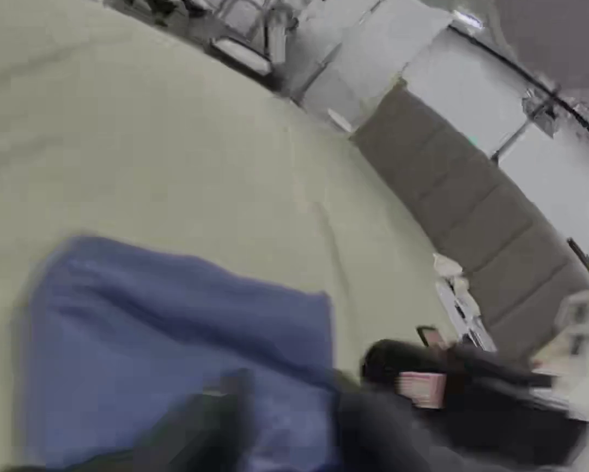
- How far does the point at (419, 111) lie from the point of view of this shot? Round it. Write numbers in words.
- One hundred twelve centimetres
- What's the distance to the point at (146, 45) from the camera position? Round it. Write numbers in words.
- Fifty-eight centimetres
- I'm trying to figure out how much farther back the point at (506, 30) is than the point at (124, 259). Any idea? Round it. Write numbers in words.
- Eighty-three centimetres
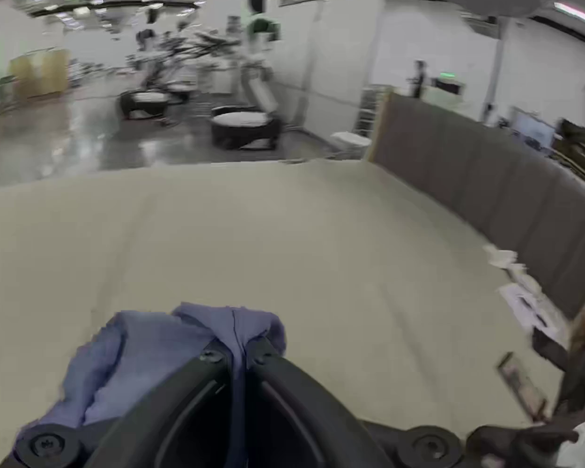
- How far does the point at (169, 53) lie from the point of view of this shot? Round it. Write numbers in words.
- Two hundred sixty centimetres
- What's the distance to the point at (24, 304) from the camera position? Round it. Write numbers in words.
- Twenty-six centimetres
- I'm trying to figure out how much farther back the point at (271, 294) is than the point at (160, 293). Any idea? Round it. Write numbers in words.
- Six centimetres
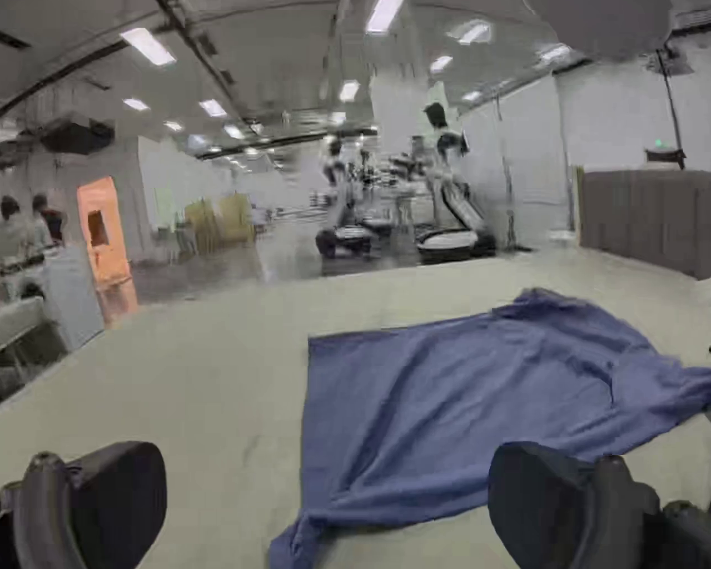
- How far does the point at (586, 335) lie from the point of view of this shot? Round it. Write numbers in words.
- Forty-nine centimetres
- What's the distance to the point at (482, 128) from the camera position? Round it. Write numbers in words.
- Three hundred fifty-three centimetres
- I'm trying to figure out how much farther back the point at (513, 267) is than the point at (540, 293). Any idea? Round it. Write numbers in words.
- Forty-seven centimetres
